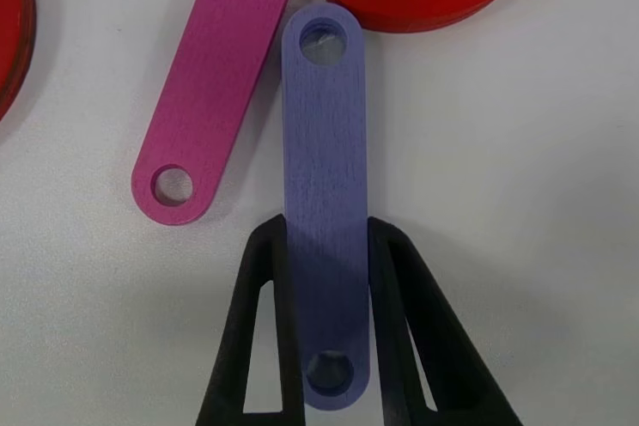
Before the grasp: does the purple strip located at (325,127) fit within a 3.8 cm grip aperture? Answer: yes
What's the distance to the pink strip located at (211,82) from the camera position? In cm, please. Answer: 11.8 cm
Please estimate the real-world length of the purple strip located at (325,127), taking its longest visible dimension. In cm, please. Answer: 8.4 cm
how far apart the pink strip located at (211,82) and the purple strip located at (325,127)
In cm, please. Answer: 2.7 cm
